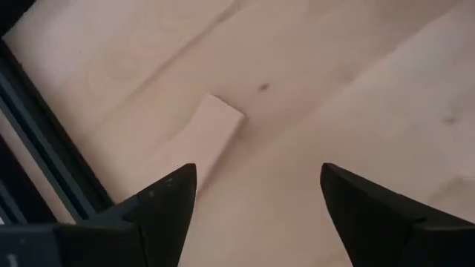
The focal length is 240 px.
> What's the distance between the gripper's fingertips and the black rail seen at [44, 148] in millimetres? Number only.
172
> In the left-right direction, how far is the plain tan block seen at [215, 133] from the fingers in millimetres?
left by 27
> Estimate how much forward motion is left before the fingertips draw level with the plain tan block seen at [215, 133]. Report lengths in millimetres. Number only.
63
